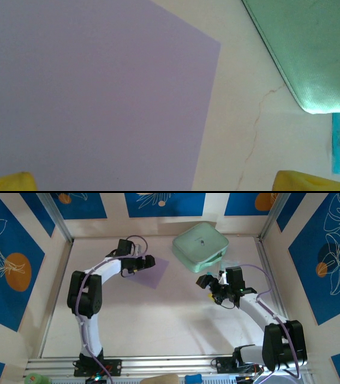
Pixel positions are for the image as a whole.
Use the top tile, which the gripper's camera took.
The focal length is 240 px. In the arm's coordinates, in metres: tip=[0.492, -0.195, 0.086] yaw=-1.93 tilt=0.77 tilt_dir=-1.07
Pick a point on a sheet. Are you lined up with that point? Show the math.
Sheet: at (77, 102)
Where the gripper would land if it went straight down: (99, 161)
Gap right in the picture ≈ -0.014 m
Gap up in the picture ≈ 0.037 m
Picture right, in the arm's axes = (cos(yaw), sin(yaw)) = (cos(-1.93), sin(-1.93)) = (-0.352, -0.936)
Picture up, in the arm's axes = (-sin(yaw), cos(yaw)) = (0.936, -0.352)
Move = gap right × picture right + gap up × picture up = -0.014 × (-0.352, -0.936) + 0.037 × (0.936, -0.352) = (0.040, 0.000) m
New position = tip + move = (0.492, -0.195) + (0.040, 0.000) = (0.532, -0.195) m
Length of the move = √(0.040² + 0.000²) = 0.040 m
Lined up (within 0.02 m)? 0.040 ≥ 0.02, so no
